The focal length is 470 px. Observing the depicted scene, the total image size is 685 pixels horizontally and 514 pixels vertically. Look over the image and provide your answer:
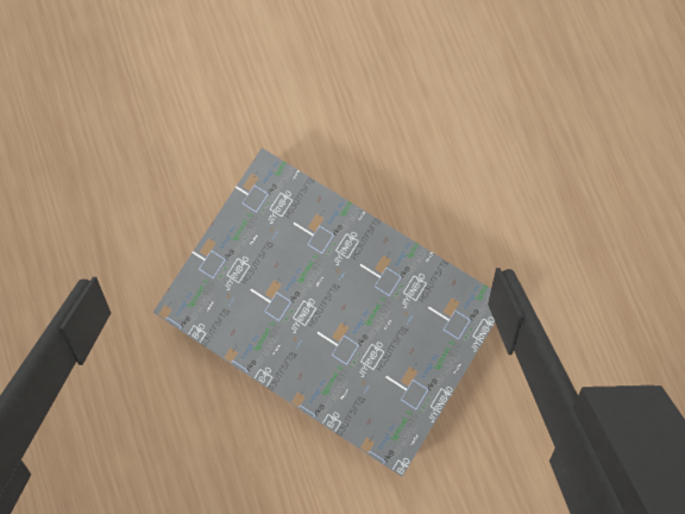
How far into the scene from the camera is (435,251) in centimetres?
34.1

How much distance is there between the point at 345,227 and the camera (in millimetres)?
317

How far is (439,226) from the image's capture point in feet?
1.124

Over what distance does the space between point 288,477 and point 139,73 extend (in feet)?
1.041

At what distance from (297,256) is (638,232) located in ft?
0.797

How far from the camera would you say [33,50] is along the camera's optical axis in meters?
0.365

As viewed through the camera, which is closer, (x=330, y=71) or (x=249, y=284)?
(x=249, y=284)

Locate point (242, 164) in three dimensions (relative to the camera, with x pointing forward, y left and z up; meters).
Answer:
(0.351, 0.075, 0.068)

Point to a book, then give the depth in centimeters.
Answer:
[331, 309], 31.2 centimeters

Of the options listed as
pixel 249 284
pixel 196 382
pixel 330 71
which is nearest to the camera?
pixel 249 284

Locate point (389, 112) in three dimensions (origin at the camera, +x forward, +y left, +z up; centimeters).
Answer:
(35.3, -3.5, 10.8)

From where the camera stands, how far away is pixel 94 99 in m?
0.359

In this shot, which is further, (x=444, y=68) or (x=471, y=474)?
(x=444, y=68)

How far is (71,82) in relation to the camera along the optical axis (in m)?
0.361

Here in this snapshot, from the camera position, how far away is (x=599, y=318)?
0.333m

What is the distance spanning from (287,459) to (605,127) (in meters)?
0.331

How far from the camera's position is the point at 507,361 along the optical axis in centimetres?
33.2

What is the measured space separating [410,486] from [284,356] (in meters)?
0.126
